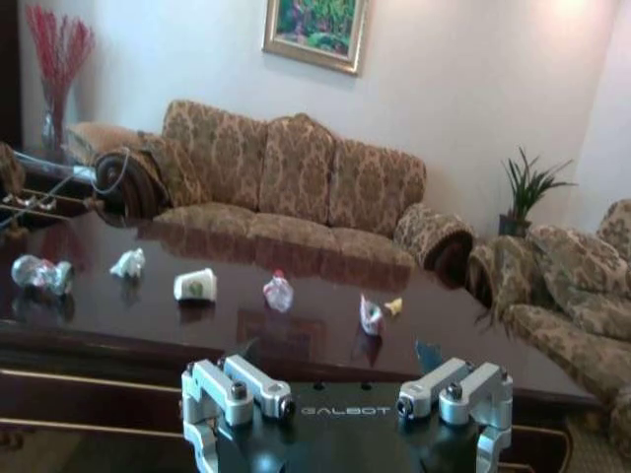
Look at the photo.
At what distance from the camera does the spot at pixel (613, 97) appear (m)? 2.72 m.
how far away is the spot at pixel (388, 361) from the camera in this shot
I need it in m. 0.79 m.
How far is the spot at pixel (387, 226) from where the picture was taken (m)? 2.49 m.
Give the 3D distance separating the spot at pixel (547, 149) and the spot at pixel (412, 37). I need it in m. 1.48 m.
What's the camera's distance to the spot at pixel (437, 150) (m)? 2.81 m.
